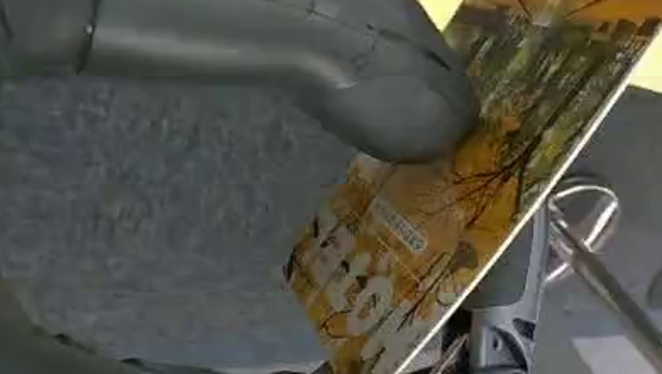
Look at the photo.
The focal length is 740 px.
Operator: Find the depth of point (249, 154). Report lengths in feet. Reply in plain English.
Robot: Point (249, 154) is at a depth of 4.2 feet.
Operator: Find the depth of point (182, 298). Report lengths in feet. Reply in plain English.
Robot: Point (182, 298) is at a depth of 4.7 feet.
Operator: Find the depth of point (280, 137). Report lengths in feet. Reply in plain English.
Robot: Point (280, 137) is at a depth of 4.2 feet.
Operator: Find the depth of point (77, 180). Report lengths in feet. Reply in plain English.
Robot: Point (77, 180) is at a depth of 3.9 feet.
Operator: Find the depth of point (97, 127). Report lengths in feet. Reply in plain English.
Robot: Point (97, 127) is at a depth of 3.8 feet.
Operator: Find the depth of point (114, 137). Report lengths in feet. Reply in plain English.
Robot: Point (114, 137) is at a depth of 3.8 feet.
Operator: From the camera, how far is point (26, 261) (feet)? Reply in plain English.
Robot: From where the picture was taken, point (26, 261) is about 4.1 feet away.
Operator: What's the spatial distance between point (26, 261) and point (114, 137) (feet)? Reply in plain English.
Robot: The 3D distance between point (26, 261) and point (114, 137) comes to 0.9 feet.
